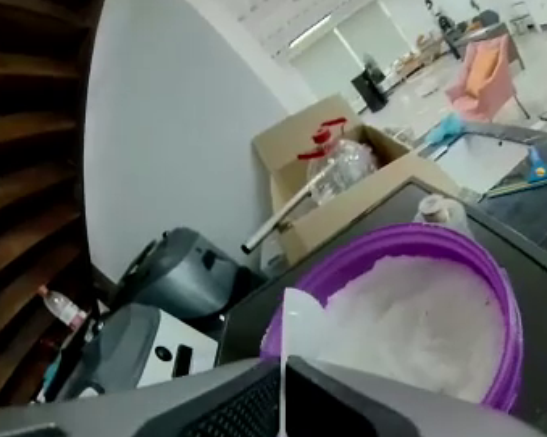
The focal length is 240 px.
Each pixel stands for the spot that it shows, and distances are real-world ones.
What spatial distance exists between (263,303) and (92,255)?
161.9 centimetres

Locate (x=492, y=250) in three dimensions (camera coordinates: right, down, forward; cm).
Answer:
(27.4, 3.5, 23.8)

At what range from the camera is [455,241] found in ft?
0.417

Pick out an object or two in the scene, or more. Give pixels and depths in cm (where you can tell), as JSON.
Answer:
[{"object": "scoop", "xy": [299, 320]}, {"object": "tub", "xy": [501, 292], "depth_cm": 8.7}]

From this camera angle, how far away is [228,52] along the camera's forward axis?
3.861ft

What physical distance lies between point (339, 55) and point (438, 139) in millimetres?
5244

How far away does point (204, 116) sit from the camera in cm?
128.8

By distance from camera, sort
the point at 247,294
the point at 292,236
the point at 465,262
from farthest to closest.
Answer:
the point at 247,294 → the point at 292,236 → the point at 465,262

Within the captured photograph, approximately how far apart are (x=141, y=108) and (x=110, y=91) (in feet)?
0.712

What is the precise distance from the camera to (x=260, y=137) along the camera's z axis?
131.3cm

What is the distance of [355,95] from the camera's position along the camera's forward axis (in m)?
5.416

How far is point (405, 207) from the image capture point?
44.1 centimetres

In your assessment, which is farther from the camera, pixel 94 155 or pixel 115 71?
pixel 94 155

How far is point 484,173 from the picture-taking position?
696 millimetres

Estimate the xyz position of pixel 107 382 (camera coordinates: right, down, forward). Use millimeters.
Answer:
(-361, 341, 399)

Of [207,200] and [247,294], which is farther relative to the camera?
[207,200]

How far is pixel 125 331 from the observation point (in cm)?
53.0

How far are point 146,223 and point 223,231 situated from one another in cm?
51.0
